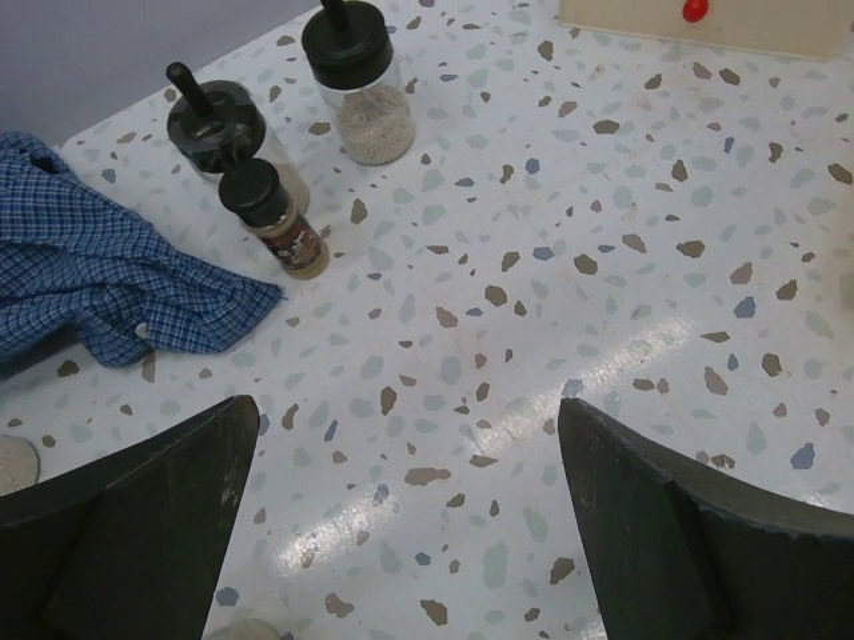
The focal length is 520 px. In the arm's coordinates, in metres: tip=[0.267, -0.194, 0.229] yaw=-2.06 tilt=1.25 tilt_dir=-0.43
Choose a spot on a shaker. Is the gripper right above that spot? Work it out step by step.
Shaker: at (344, 36)
Where the gripper would land: (475, 486)
Offset right in the picture ≈ -0.069 m
Offset up in the picture ≈ 0.286 m
Picture right, in the arm's axes = (cos(yaw), sin(yaw)) = (cos(-2.06), sin(-2.06)) = (-0.470, -0.883)
Picture up, in the arm's axes = (-sin(yaw), cos(yaw)) = (0.883, -0.470)
Move = offset right * picture right + offset up * picture up = -0.069 * (-0.470, -0.883) + 0.286 * (0.883, -0.470) = (0.285, -0.073) m
Target = tip + move = (0.267, -0.194) + (0.285, -0.073) = (0.552, -0.267) m
Length of the move = sqrt(0.285^2 + (-0.073)^2) = 0.294 m
Lined up (within 0.02 m)? 0.294 >= 0.02, so no
